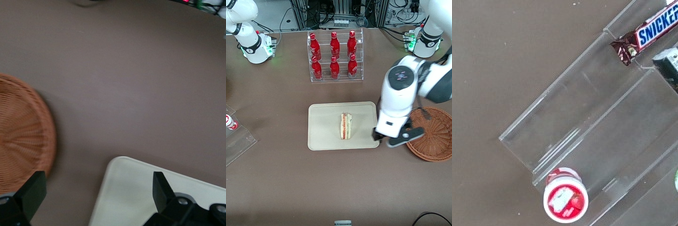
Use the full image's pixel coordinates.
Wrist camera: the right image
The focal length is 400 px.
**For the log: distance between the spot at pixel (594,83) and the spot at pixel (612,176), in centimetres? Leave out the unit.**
14.8

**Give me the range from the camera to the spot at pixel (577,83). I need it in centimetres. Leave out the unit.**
61.7

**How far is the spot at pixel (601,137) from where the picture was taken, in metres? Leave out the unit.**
0.620

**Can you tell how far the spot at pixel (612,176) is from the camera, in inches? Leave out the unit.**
24.5

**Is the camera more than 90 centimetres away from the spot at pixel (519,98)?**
No

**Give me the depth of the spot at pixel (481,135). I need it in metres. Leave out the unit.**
0.622

